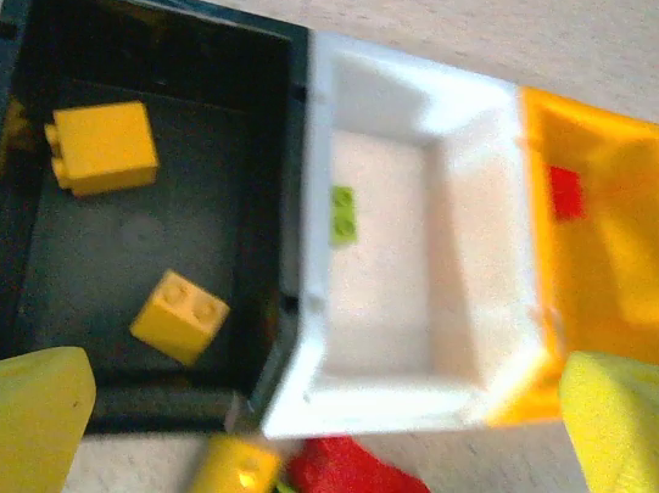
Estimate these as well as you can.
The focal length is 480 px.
Query: Sideways, where's the yellow lego at pixel (102,146) compared to the fingertips? Give it in cm.
Result: left 10.0
Query: Before grasping the black container at pixel (40,268), does the gripper need to go left? Write 1 for yes and 0 for no.
Result: 1
Query: How much does the wrist need to advance for the fingertips to be even with the black container at pixel (40,268)? Give it in cm. Digits only.
Result: 11.1
